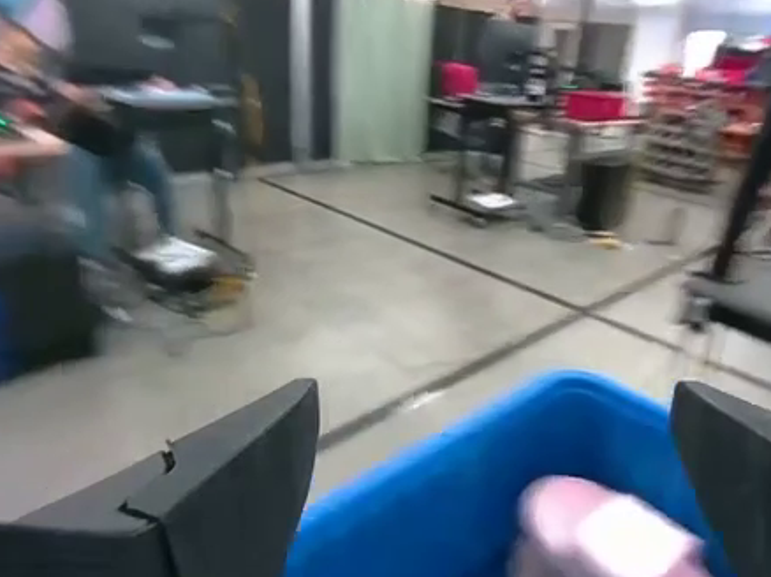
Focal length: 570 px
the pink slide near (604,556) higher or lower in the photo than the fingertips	Lower.
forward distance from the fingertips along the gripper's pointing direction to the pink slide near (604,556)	26.5 centimeters.
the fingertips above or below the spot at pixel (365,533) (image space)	Above.
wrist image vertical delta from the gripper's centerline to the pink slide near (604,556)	29.3 centimeters down.
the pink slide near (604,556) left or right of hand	Right.
